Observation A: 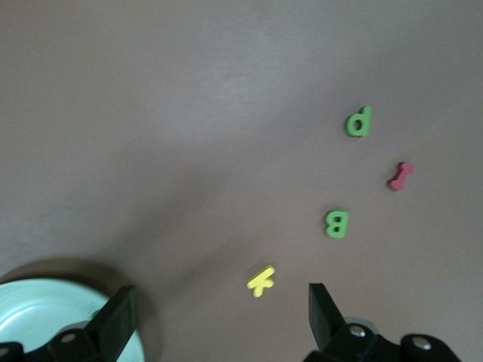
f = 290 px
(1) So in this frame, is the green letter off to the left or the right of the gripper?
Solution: Right.
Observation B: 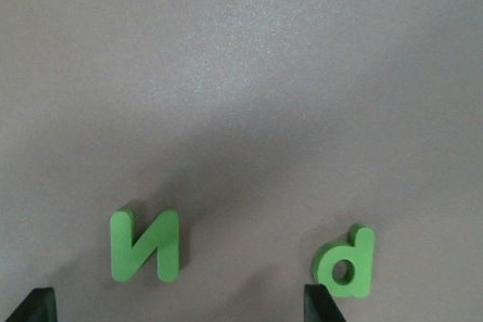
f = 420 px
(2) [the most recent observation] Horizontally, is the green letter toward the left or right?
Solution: Left.
